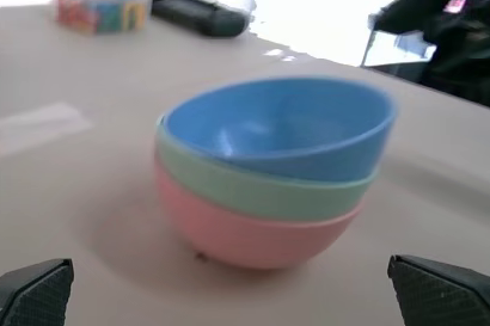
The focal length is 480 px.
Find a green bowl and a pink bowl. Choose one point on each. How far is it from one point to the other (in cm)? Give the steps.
Green bowl: pixel (258, 189), depth ≈ 23.5 cm
Pink bowl: pixel (252, 237), depth ≈ 25.4 cm
Difference in the image plane ≈ 2.4 cm
Depth difference = 25.4 − 23.5 = 1.9 cm
Total distance = √(difference in the image plane² + depth difference²) = √(2.4² + 1.9²) = 3.1 cm
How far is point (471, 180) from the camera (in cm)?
45.0
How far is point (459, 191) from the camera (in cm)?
42.9
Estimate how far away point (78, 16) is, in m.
0.707
